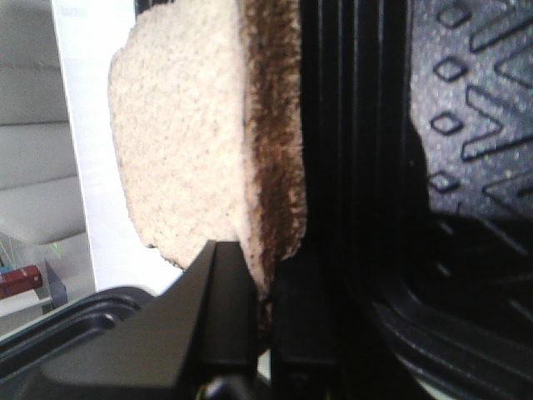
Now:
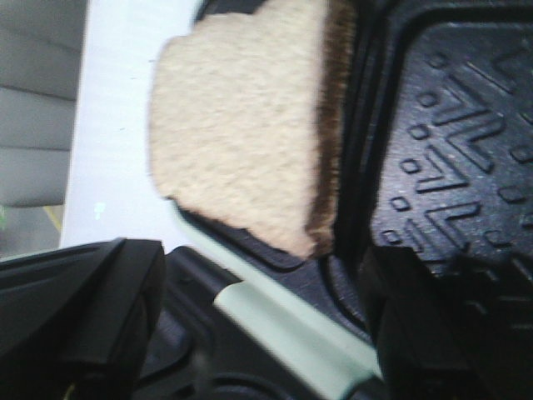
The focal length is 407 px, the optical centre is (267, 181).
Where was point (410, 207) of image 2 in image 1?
[457, 185]
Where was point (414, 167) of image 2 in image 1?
[453, 122]
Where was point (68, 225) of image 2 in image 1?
[94, 253]
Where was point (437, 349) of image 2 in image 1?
on the gripper
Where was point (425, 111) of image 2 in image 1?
[450, 36]
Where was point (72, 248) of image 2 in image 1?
[62, 308]
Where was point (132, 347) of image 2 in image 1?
on the gripper
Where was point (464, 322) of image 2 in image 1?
on the gripper
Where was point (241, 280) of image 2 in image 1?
hidden
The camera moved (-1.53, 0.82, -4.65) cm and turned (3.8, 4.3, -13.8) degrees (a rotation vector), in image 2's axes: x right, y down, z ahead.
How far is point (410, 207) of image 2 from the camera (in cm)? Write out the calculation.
Same point in image 1: (457, 185)
Lens distortion: small
Without the rotation = (457, 185) rotated by (-3.8, -4.3, 13.8) degrees = (413, 252)
Shift in y = 252 − 207 = 45 px
Pixels from centre = 252 − 181 = 71 px
Depth = (focal length × move down − pixels from centre × move ahead) ÷ shift = (407 × 0.82 − 71 × (-4.65)) ÷ 45 = (333.74 − (-330.15)) ÷ 45 = 663.89 ÷ 45 = 14.8 cm
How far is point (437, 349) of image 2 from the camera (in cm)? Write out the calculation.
Same point in image 1: it moves with the camera, so can't triangulate
Depth by eye ≈ 7.3 cm
